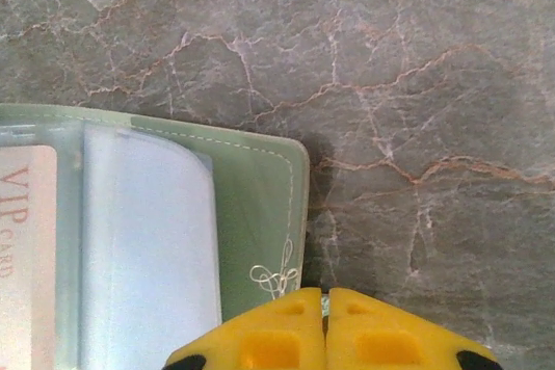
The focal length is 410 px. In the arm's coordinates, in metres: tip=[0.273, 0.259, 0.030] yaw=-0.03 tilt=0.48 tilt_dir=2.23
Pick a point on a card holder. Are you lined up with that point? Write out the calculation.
Card holder: at (249, 209)
Going straight down, the gripper lands at: (344, 282)
Gap right in the image ≈ -0.026 m
Gap up in the image ≈ 0.018 m
Image right, in the arm's axes = (cos(yaw), sin(yaw)) = (cos(-0.03), sin(-0.03)) = (1.000, -0.030)
Image up, in the arm's axes = (-sin(yaw), cos(yaw)) = (0.030, 1.000)
Move = gap right × image right + gap up × image up = -0.026 × (1.000, -0.030) + 0.018 × (0.030, 1.000) = (-0.025, 0.019) m
Target = tip + move = (0.273, 0.259) + (-0.025, 0.019) = (0.248, 0.278) m
Length of the move = √((-0.025)² + 0.019²) = 0.031 m
Lined up (within 0.02 m)? 0.031 ≥ 0.02, so no
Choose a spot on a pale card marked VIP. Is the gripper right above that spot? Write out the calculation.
Pale card marked VIP: at (21, 261)
Going straight down, the gripper lands at: (344, 282)
Gap right in the image ≈ -0.085 m
Gap up in the image ≈ 0.003 m
Image right, in the arm's axes = (cos(yaw), sin(yaw)) = (cos(-0.03), sin(-0.03)) = (1.000, -0.030)
Image up, in the arm's axes = (-sin(yaw), cos(yaw)) = (0.030, 1.000)
Move = gap right × image right + gap up × image up = -0.085 × (1.000, -0.030) + 0.003 × (0.030, 1.000) = (-0.085, 0.006) m
Target = tip + move = (0.273, 0.259) + (-0.085, 0.006) = (0.188, 0.265) m
Length of the move = √((-0.085)² + 0.006²) = 0.085 m
Lined up (within 0.02 m)? 0.085 ≥ 0.02, so no
